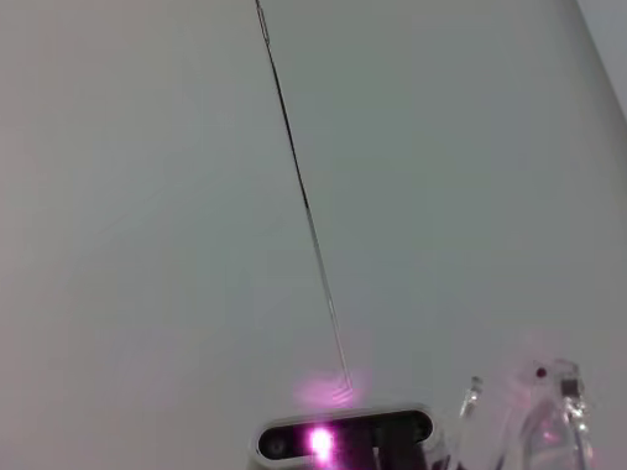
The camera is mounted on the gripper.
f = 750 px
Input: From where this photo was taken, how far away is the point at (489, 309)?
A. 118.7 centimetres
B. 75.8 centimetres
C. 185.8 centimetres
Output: B
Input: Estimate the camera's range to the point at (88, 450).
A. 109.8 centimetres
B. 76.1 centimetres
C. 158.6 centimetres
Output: B
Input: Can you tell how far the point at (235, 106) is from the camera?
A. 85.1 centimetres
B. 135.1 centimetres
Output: A
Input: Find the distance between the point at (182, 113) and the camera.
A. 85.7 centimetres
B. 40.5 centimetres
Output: A
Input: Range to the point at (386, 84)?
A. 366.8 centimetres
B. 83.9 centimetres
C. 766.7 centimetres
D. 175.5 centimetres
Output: B
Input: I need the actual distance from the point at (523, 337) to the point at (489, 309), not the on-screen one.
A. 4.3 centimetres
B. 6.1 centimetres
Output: A
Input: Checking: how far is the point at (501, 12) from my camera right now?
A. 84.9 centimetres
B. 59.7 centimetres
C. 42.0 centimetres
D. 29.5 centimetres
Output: A
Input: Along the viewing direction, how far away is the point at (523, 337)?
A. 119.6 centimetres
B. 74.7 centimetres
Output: B
